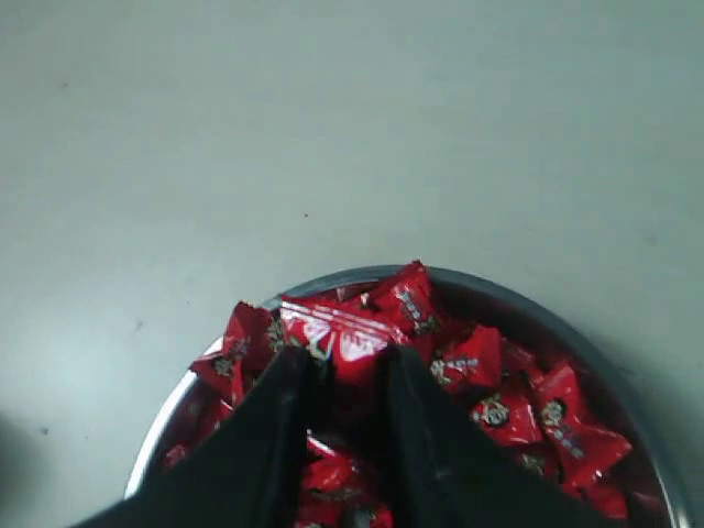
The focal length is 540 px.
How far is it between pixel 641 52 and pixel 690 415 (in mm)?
222

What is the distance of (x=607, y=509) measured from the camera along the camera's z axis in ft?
0.699

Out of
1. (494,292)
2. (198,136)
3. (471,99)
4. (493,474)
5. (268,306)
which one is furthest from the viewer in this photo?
(198,136)

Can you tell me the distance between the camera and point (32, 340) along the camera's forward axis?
35.1 cm

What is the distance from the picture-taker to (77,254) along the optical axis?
0.380 m

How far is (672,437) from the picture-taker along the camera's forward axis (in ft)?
0.783

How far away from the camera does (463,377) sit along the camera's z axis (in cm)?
23.8

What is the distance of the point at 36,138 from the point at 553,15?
419 mm

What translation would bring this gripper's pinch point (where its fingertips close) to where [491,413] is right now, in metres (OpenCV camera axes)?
(0.062, 0.044, 0.118)

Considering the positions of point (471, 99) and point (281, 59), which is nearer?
point (471, 99)

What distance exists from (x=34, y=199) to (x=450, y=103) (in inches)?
12.62

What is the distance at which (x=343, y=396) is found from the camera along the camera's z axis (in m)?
0.112

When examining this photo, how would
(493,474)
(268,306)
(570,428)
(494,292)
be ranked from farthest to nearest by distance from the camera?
(268,306)
(494,292)
(570,428)
(493,474)

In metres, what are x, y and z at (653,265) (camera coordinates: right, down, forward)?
(0.153, 0.013, 0.277)

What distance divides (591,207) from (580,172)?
0.024 m

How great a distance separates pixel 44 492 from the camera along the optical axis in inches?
11.67

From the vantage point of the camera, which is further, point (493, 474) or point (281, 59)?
point (281, 59)

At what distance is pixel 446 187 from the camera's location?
33.2 cm

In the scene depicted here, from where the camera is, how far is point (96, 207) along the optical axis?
0.400 metres

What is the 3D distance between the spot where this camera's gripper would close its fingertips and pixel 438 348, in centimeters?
14.8

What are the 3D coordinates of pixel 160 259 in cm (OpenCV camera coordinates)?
(-12.6, 1.2, 36.0)

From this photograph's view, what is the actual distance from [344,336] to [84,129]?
16.44 inches

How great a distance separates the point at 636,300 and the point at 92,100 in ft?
1.438

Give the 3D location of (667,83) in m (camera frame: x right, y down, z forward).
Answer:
(0.189, -0.094, 0.327)

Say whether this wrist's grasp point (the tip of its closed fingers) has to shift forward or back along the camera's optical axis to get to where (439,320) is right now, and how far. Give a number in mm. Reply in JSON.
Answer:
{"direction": "forward", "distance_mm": 136}

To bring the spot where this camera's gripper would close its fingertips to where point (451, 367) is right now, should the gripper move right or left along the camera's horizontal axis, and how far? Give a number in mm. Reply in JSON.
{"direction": "right", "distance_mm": 45}

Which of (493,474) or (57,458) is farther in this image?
(57,458)
